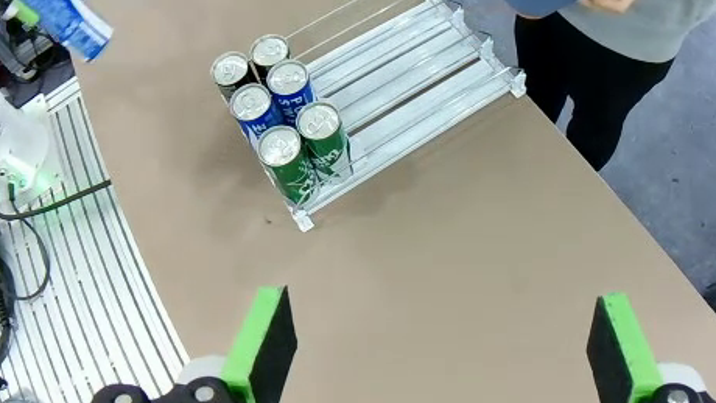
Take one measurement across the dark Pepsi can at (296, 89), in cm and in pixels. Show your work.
Real span ≈ 4.7 cm
Edge pixels: (274, 100), (309, 83)
Apparent span = √((309 − 274)² + (100 − 83)²) = 39 px
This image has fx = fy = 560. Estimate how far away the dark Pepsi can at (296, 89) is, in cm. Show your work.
Depth = focal length × real span / apparent span = 560 × 4.7 / 39 = 67.5 cm
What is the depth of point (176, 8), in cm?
90.9
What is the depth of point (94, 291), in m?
0.811
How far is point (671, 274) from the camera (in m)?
0.692
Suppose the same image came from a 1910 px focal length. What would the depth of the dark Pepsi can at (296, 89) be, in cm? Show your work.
Depth = focal length × real span / apparent span = 1910 × 4.7 / 39 = 230.2 cm
